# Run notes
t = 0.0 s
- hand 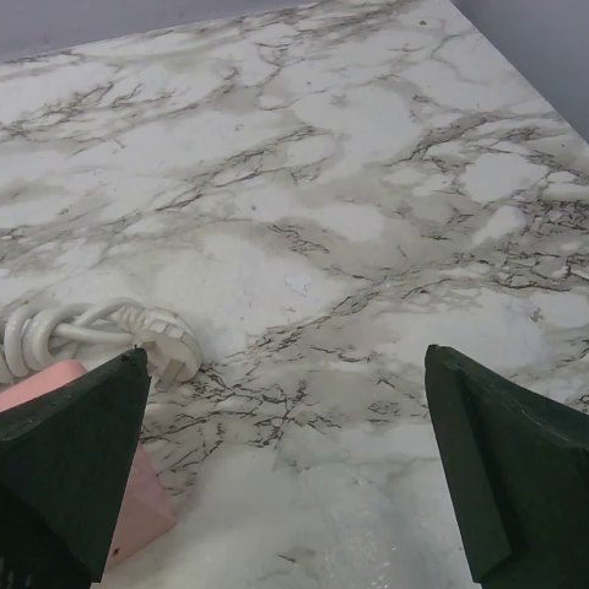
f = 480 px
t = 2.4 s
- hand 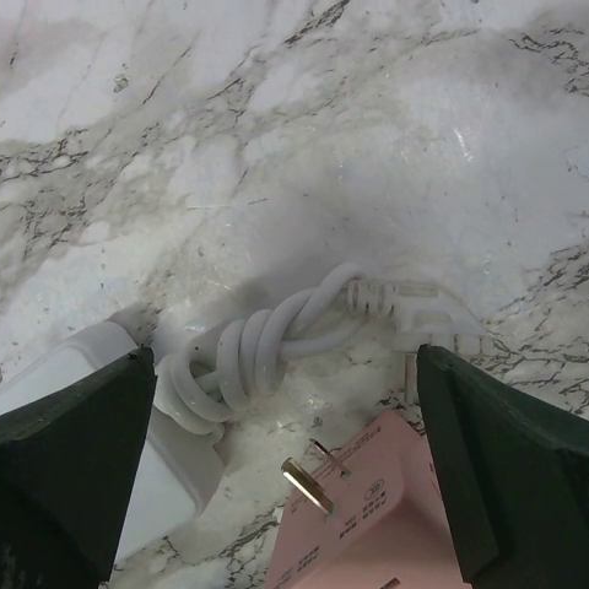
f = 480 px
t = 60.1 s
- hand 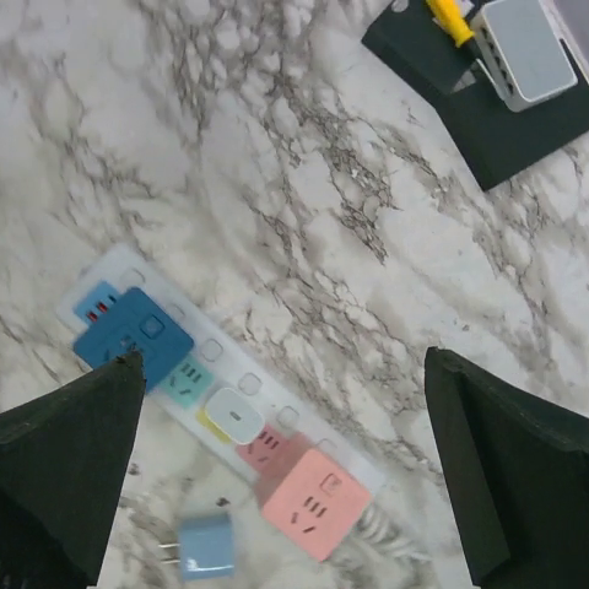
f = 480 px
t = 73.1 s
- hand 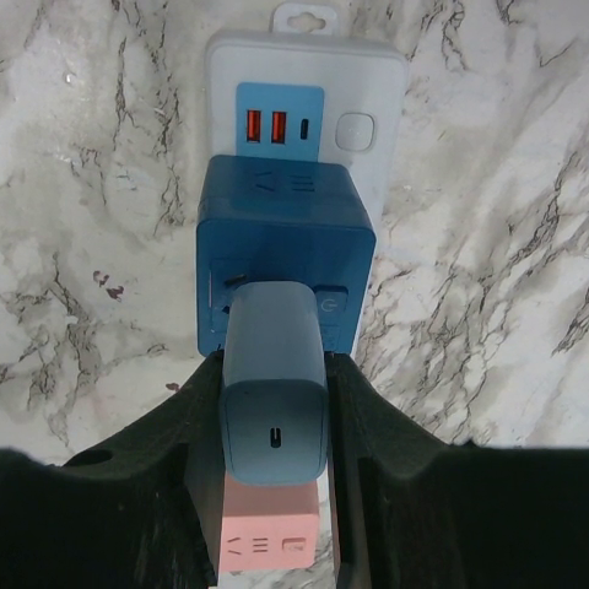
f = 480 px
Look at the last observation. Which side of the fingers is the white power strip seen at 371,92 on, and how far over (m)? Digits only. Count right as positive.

+0.032

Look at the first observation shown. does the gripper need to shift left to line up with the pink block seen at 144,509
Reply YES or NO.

YES

